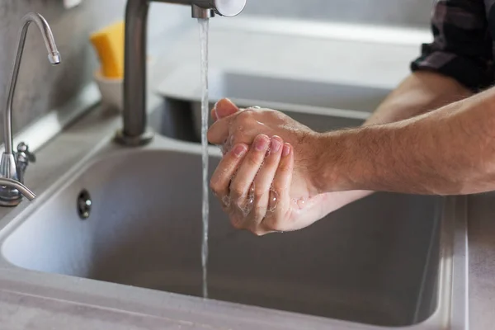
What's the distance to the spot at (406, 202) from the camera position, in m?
1.760m.
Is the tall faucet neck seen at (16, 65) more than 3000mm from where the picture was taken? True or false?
False.
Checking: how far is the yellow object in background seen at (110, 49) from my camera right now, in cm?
185.6cm.
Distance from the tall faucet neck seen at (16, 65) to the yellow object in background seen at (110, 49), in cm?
37.2cm.
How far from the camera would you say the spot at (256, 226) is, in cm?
151.1cm.
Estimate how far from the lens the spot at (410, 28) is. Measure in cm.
240.5cm.
